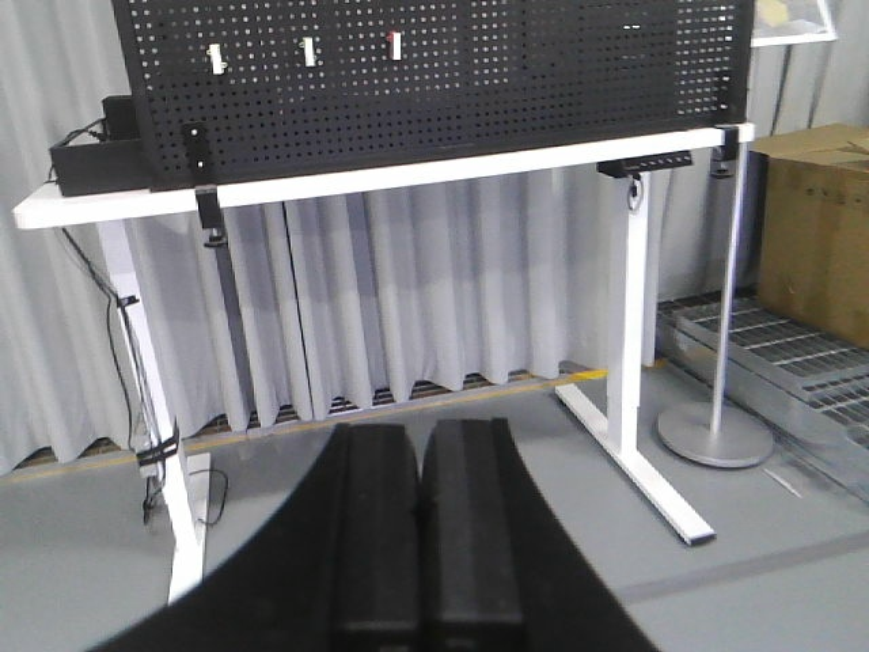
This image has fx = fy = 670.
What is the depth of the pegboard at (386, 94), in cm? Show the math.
True span ≈ 98.3 cm
Opposite edges: (133, 94), (746, 94)
Span in pixels = 746 - 133 = 613 px
Distance = focal length * true span / span in pixels = 670 * 98.3 / 613 = 107.4 cm
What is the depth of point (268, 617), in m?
0.07
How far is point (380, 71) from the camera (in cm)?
100.5
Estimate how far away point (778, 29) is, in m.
1.32
